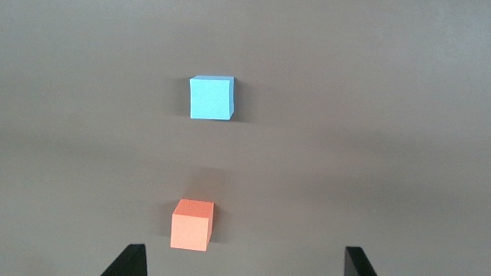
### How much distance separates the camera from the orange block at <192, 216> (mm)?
Roughly 554 mm from the viewpoint.

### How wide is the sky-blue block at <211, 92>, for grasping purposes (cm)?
6.1 cm, roughly.

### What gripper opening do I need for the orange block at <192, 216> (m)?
About 0.067 m, judging by the image.

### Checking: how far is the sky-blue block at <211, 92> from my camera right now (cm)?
About 49.3 cm.

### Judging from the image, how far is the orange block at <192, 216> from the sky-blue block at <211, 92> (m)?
roughly 0.210 m

